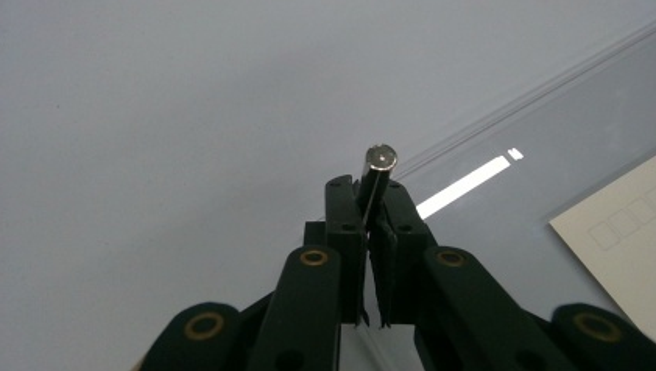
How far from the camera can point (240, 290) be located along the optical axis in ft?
0.402

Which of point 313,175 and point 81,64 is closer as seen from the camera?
point 313,175

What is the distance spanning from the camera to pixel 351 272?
0.081 meters

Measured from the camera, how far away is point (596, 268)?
12.6cm

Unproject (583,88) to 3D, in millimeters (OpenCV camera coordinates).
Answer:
(122, -47, 161)

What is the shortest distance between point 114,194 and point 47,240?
1.13 inches

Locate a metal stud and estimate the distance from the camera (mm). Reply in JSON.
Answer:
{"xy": [379, 158], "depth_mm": 79}

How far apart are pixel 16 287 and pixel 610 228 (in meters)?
0.226

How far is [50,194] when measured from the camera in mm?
137

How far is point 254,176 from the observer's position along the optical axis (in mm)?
141

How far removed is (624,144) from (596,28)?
0.071 m

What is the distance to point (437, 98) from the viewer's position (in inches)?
6.21

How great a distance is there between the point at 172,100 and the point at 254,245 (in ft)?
0.267

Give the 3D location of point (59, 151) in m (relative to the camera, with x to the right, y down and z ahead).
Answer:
(-0.116, -0.015, 0.145)

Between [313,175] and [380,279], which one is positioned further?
[313,175]

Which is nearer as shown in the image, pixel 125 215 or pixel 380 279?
pixel 380 279

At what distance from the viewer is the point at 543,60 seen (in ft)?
0.551

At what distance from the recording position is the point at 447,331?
2.40 inches
